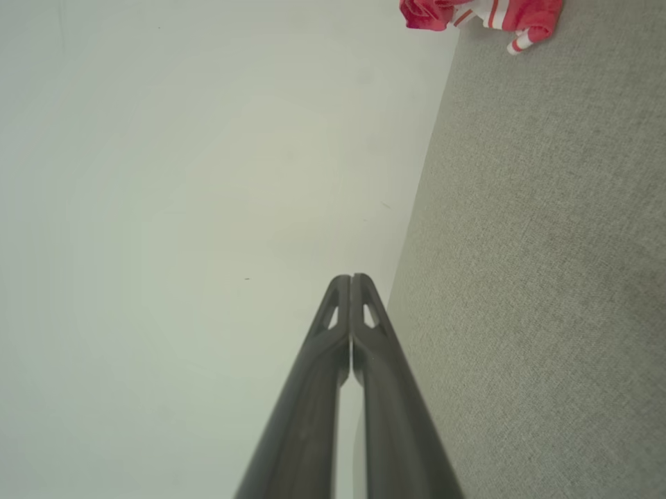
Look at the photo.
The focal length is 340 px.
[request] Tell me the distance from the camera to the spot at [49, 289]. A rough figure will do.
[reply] approximately 62 cm
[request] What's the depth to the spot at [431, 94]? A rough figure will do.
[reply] approximately 54 cm
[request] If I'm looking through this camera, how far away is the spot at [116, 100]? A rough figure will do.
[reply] approximately 56 cm
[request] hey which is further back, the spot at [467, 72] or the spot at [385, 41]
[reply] the spot at [385, 41]
